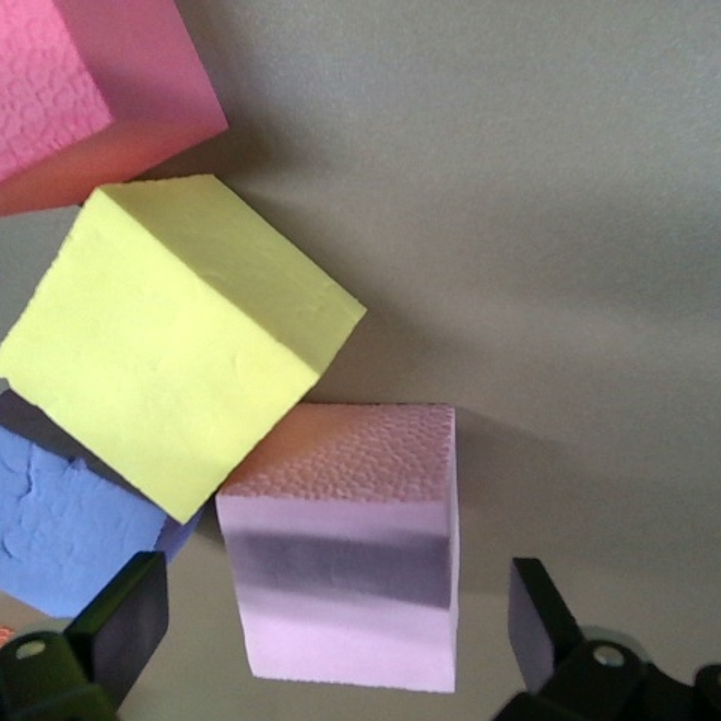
If the arm picks up objects in order from the left of the image to the right, which does it grab first, the pink block at (338,511) or the yellow block at (176,329)?
Answer:
the yellow block
Would the horizontal pixel coordinate of the centre be smaller than that of the yellow block at (176,329)?
Answer:
no
